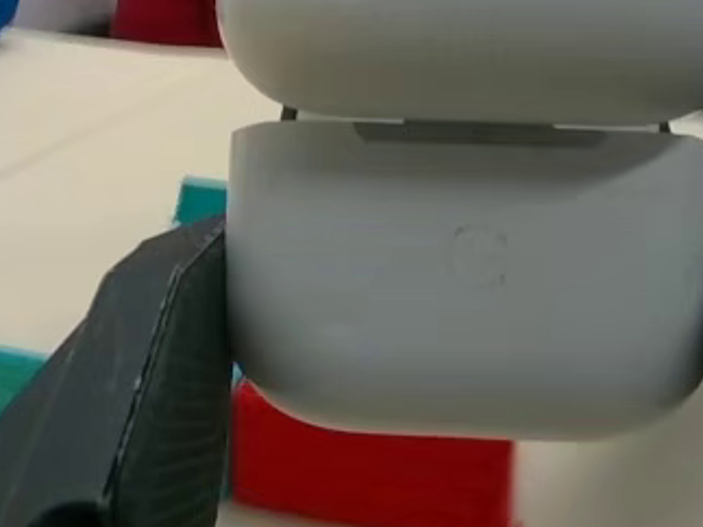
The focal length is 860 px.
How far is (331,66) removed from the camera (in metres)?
0.08

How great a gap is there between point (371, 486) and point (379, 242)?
0.463 feet

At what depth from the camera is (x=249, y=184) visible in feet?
0.29

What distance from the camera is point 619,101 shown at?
0.260 ft

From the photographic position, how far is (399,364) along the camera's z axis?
3.34 inches

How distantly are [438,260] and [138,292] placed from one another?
29 mm

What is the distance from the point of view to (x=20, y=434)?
0.208 ft

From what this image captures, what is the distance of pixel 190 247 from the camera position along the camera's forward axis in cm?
9.0

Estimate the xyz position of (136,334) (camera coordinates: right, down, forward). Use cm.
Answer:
(-1.8, 0.6, 7.3)

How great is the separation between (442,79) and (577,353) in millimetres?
29

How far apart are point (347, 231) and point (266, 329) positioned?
1.3 centimetres

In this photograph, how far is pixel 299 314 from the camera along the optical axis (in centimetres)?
8.6

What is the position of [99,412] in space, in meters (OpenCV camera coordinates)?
(-0.018, 0.011, 0.064)

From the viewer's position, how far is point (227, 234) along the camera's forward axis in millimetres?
93

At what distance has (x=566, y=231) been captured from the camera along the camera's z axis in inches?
3.28

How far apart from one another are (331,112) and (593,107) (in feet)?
0.08

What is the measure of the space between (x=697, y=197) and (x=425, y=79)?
0.03m

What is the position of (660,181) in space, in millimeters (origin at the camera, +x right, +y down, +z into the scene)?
(30, -8, 83)
